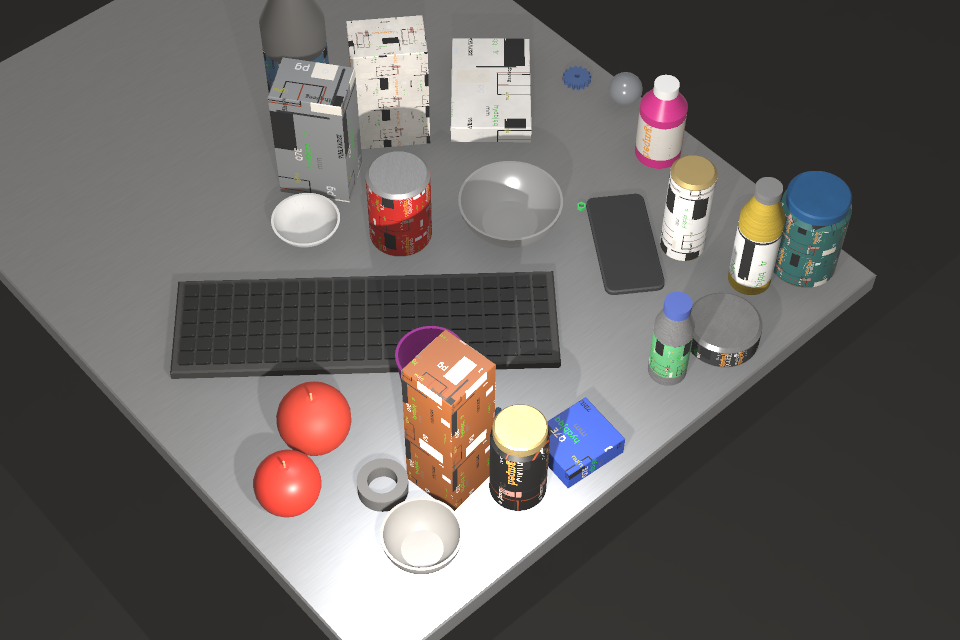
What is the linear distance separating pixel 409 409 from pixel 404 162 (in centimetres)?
36.1

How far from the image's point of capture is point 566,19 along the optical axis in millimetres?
3468

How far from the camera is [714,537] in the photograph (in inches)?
107.36

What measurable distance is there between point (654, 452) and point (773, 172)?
154.8cm

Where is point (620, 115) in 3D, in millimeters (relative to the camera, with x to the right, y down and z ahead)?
(177, -258, 2075)

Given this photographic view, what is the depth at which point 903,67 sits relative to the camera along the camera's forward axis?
338.8 centimetres

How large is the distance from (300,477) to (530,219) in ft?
1.53

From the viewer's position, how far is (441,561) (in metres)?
1.69

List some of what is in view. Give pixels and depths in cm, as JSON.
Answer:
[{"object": "can", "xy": [725, 330], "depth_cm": 183.0}, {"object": "box", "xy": [390, 80], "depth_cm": 194.8}]

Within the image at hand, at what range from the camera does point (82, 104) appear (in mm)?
2081

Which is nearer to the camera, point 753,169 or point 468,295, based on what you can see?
point 468,295

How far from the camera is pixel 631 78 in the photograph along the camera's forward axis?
205.5 centimetres

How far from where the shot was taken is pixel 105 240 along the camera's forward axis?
6.393 feet

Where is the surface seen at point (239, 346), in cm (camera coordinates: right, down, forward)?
(-26.9, 3.0, 183.6)

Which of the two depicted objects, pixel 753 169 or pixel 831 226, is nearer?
pixel 831 226

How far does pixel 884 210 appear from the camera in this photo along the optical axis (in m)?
3.16

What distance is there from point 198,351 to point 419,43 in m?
0.44

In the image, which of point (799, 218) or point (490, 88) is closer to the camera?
point (799, 218)
